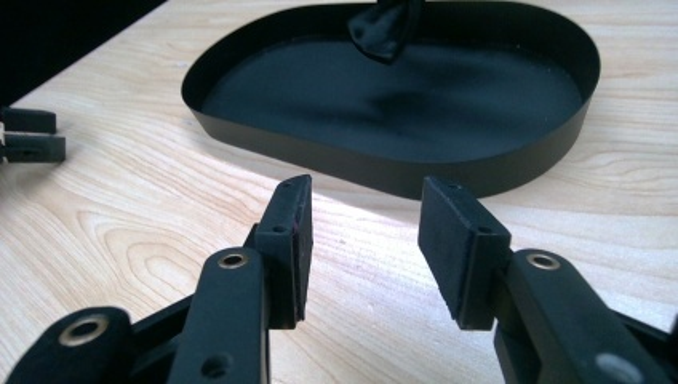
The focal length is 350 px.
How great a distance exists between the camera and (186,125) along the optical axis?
0.299 metres

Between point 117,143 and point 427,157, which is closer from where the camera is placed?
point 427,157

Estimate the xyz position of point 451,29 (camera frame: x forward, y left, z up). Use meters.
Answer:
(0.260, -0.085, 0.122)

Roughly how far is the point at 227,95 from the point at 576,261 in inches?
11.15

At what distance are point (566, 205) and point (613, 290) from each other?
0.137 ft

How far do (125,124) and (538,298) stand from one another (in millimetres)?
374

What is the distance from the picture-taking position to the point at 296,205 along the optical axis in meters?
0.086

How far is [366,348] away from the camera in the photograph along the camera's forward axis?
5.71 inches

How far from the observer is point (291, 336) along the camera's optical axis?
156mm

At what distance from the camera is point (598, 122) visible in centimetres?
18.6

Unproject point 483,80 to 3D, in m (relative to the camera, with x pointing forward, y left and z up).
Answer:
(0.229, -0.096, 0.073)

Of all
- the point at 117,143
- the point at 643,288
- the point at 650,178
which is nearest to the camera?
the point at 643,288

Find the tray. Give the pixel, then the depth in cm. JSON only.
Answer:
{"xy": [320, 157], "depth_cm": 20.0}

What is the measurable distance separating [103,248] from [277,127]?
14.2 cm

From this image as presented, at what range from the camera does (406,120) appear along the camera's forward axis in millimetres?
224

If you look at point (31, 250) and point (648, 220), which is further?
point (31, 250)

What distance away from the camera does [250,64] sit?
0.336 m

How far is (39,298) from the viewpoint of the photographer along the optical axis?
21.2 cm
